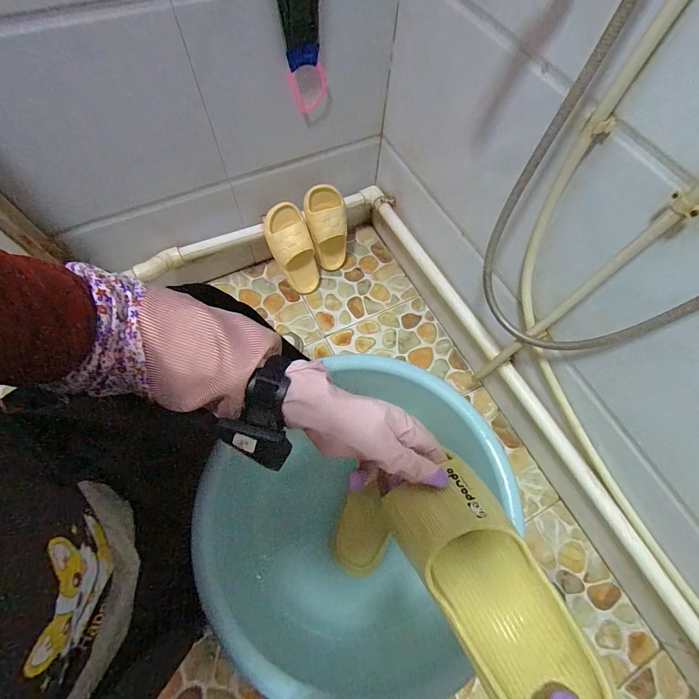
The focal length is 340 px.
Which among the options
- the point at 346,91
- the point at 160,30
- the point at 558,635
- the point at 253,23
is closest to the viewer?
the point at 558,635

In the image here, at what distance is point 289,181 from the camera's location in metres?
0.824

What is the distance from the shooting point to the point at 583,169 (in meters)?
0.435

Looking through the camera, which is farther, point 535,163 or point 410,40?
point 410,40

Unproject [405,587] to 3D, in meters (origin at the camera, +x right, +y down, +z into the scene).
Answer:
(0.085, 0.366, 0.528)

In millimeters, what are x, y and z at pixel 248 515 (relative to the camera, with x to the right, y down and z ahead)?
(-148, 244, 506)

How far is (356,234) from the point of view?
1080 mm

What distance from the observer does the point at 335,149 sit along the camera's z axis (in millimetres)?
814

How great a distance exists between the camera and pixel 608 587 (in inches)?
28.08

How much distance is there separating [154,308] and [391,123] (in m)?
0.740

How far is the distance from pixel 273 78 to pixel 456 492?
74.6cm

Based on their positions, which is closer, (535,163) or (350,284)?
(535,163)

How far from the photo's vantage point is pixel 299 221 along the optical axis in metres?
0.846

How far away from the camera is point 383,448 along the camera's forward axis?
295 millimetres

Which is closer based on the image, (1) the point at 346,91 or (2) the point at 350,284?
(1) the point at 346,91

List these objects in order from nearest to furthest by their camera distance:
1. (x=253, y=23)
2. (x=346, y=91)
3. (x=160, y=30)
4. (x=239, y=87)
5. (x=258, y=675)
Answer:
(x=258, y=675)
(x=160, y=30)
(x=253, y=23)
(x=239, y=87)
(x=346, y=91)

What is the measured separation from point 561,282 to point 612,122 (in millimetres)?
213

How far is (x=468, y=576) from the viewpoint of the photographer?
0.938ft

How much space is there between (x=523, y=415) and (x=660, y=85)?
0.683m

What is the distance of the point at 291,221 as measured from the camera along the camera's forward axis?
0.846 meters

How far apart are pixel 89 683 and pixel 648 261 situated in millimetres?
727

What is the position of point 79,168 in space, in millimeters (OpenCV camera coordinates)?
(-469, -314, 596)

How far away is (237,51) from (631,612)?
1.286 meters
